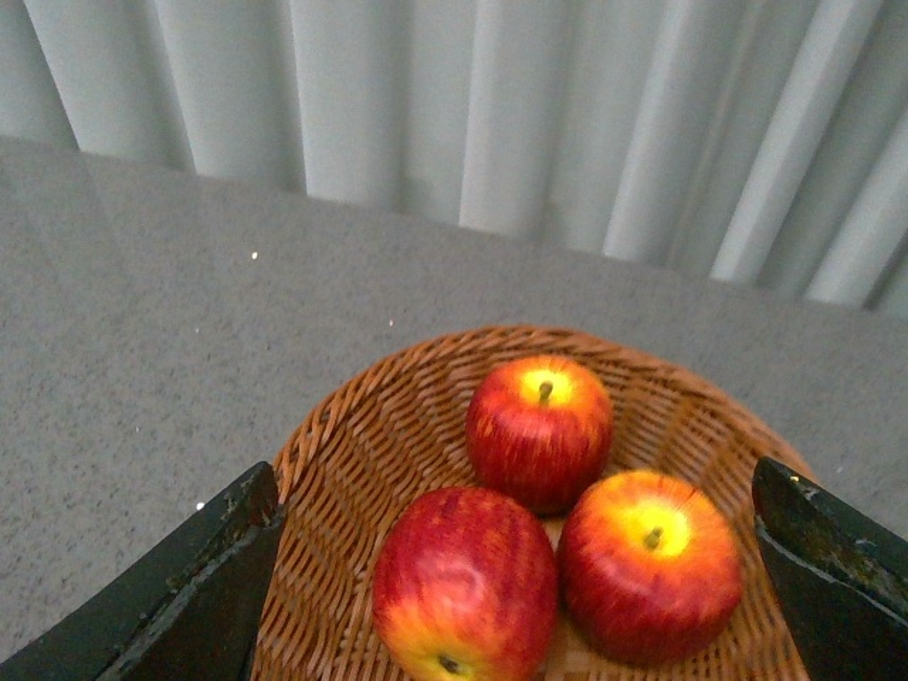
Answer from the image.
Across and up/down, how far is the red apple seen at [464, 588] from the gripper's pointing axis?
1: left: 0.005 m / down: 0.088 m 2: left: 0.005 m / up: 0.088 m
1

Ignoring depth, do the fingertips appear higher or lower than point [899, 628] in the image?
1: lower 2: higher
2

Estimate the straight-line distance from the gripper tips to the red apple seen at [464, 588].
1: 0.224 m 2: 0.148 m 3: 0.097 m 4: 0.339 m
3

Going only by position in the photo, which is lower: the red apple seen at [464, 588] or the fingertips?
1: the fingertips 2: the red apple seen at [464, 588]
2

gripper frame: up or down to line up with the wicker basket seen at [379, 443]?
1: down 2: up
1

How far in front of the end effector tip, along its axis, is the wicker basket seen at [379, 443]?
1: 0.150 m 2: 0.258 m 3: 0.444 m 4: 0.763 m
1

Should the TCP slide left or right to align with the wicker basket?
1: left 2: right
1

